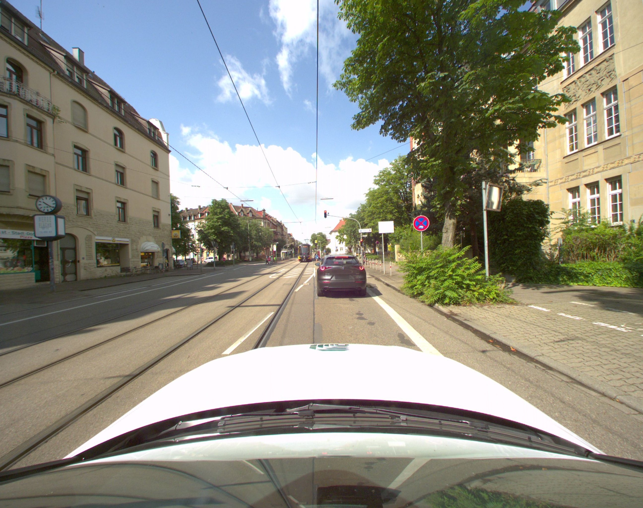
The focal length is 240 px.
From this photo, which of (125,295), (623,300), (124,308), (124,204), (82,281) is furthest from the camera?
(124,204)

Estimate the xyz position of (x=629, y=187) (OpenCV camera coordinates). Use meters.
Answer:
(13.26, -2.83, 10.52)

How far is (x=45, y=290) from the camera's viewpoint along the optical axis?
13675 millimetres

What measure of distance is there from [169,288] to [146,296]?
3592 millimetres

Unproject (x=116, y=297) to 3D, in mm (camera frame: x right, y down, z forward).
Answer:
(-9901, 2101, 11399)

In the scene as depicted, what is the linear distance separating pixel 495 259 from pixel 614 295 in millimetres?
3681

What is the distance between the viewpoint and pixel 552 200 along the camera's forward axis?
13909mm

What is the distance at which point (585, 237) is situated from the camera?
428 inches

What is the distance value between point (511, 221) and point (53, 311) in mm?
16702

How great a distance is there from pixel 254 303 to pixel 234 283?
7143mm

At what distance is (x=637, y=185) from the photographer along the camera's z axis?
1025 centimetres

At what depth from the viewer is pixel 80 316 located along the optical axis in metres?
7.13

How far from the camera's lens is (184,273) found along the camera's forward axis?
1003 inches

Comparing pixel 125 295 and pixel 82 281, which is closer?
pixel 125 295

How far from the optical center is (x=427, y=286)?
25.6 feet

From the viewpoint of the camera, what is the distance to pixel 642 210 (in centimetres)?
1012

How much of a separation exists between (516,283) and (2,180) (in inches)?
1047

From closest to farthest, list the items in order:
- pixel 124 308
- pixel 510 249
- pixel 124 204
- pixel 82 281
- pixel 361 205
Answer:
1. pixel 124 308
2. pixel 510 249
3. pixel 82 281
4. pixel 124 204
5. pixel 361 205

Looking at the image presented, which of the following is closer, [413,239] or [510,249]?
[510,249]

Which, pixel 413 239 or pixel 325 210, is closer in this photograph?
pixel 413 239

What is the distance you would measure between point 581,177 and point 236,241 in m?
48.7

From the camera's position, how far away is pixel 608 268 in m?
8.23

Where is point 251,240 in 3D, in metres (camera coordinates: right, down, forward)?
(-19.98, -3.13, 64.33)
